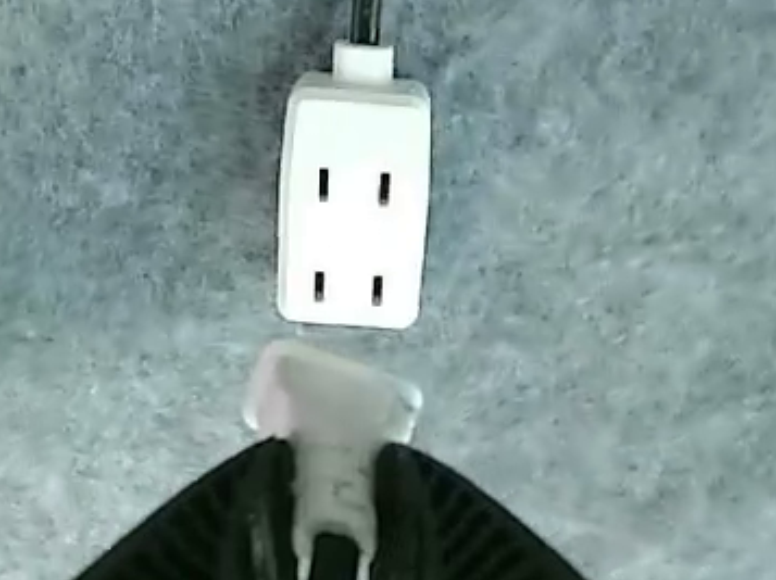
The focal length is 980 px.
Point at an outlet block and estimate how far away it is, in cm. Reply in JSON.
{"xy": [353, 203], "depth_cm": 19.8}
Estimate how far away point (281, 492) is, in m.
0.12
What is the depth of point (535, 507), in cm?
27.2
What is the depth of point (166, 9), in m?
0.20
